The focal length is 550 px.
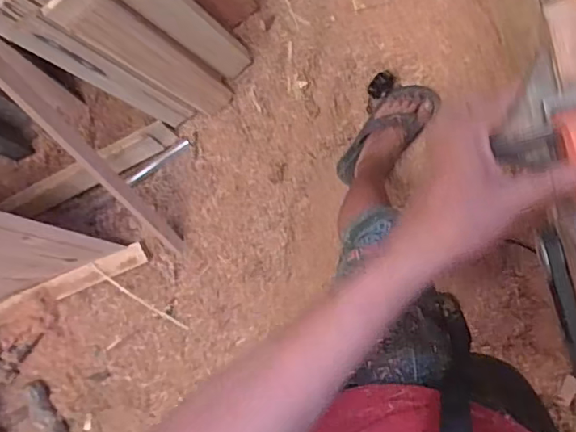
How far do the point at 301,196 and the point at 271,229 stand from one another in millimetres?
110

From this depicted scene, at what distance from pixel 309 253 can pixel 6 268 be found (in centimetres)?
68.0

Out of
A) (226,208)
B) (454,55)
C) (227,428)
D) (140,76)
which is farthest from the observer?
(226,208)

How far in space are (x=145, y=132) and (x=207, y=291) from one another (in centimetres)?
41.2

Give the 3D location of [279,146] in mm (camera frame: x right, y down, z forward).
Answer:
(-18, -163, 1302)

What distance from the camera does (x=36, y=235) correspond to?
121.5 cm

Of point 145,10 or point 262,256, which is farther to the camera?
point 262,256

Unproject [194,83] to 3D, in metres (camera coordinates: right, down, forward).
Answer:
(-0.196, -0.280, 1.179)

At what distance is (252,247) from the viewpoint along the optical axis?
136.5 centimetres

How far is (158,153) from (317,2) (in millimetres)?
510

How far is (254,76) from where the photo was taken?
1.259 meters

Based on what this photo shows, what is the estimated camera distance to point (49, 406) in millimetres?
1575

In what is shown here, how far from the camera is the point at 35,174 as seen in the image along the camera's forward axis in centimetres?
140.9

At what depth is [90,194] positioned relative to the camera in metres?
1.423

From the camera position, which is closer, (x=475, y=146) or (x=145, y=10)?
(x=475, y=146)

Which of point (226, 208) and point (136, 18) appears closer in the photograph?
point (136, 18)

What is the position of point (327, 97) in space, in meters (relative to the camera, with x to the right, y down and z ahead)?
(0.093, -0.277, 1.282)

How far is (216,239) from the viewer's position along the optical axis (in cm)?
137.7

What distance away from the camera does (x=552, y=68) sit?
1.279 ft

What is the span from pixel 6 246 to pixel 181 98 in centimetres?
47.9

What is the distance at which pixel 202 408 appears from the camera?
327mm

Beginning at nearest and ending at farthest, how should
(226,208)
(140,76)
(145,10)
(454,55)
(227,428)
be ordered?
(227,428) < (145,10) < (140,76) < (454,55) < (226,208)

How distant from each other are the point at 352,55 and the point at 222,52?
0.305m
